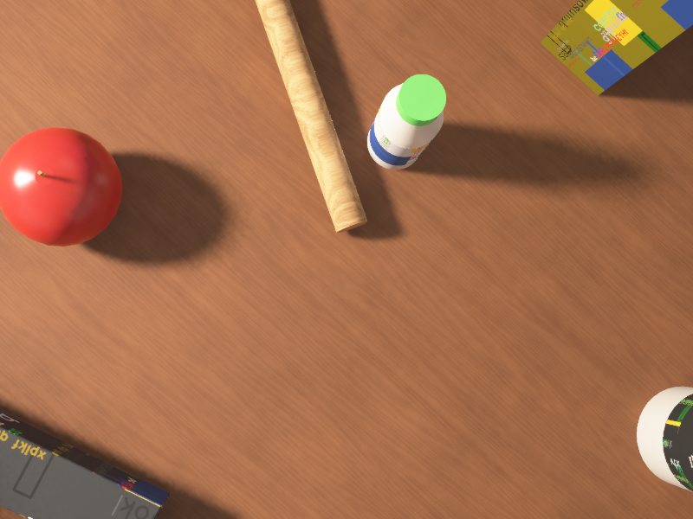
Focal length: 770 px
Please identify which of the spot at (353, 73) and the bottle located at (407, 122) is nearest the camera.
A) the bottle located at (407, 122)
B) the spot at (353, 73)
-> A
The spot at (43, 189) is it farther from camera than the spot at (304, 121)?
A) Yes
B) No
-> B
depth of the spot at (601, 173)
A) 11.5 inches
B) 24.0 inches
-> B
